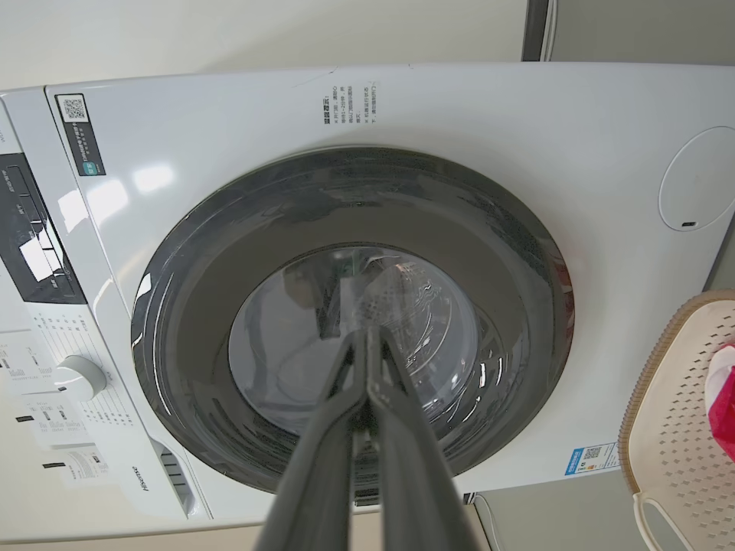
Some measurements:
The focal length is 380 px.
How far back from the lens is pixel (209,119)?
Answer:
31.7 centimetres
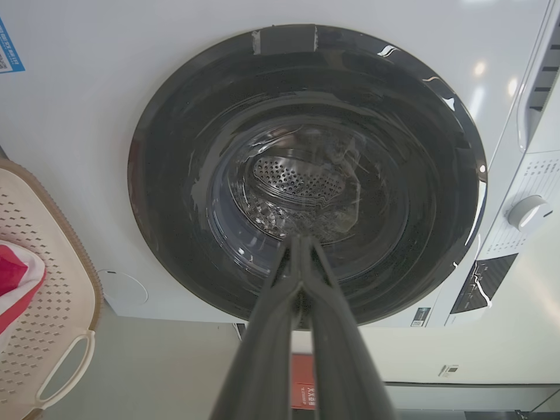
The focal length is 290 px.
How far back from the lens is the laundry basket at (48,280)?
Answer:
47.5 centimetres
